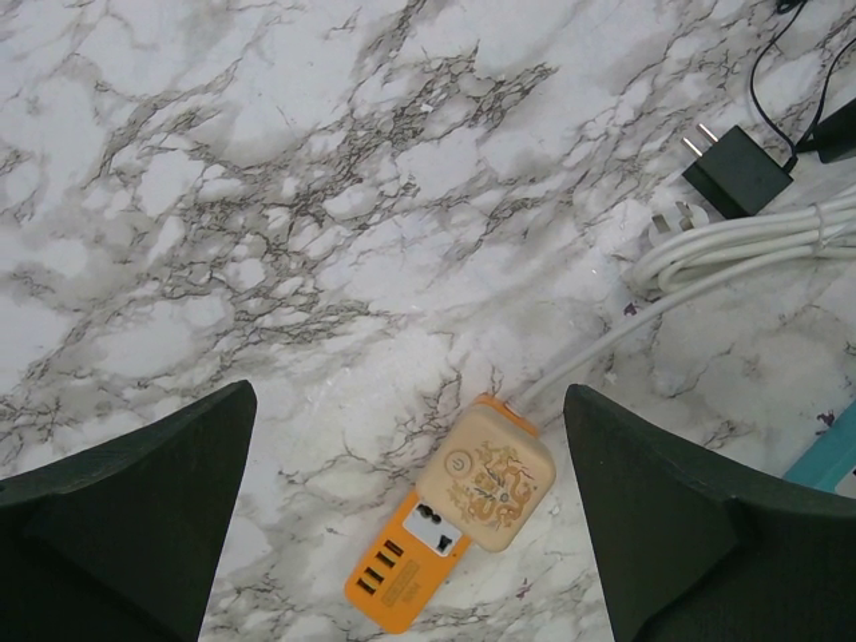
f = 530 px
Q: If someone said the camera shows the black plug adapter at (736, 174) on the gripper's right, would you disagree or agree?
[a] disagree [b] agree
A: b
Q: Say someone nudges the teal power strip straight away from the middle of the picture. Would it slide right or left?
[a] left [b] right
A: b
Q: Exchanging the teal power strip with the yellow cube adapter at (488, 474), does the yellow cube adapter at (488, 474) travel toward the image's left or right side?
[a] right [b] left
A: a
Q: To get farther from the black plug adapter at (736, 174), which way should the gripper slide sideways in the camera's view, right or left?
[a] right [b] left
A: b
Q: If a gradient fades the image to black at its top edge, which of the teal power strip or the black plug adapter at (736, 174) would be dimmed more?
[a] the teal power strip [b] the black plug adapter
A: b
